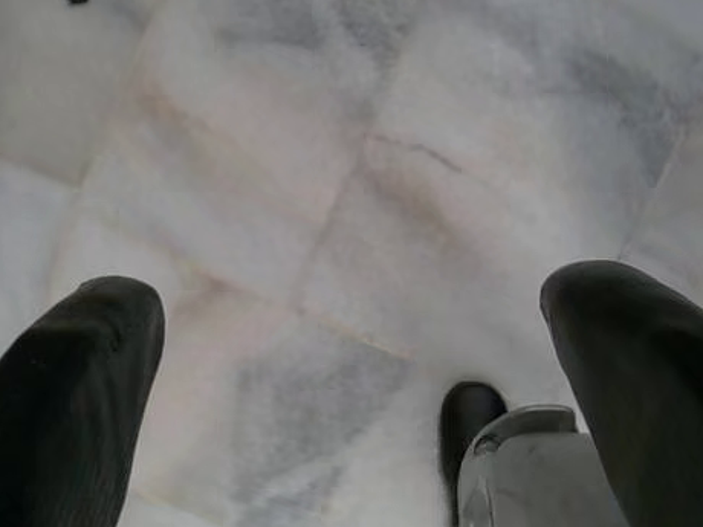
Depth to the point at (2, 26), please. Give it in meters. Leave out the unit. 0.675
How far apart are the point at (266, 126) and the grey marble floor located at (407, 100) in real space, point to point? Give it in meters. Leave out the unit. 0.146
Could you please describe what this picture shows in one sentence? The picture looks down at a pale marble-patterned floor, with two dark gripper fingers at the lower left and right and a grey object with a black rounded part near the bottom.
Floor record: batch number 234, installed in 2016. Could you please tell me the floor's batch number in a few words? Batch number 234
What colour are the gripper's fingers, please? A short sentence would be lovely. The gripper's fingers are black.
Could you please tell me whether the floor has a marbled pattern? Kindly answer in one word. Yes
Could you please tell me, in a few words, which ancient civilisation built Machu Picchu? The Inca civilisation
what is distance of the grey marble floor located at (407, 100) to the camera
Give it in meters. Leave out the unit. 0.626
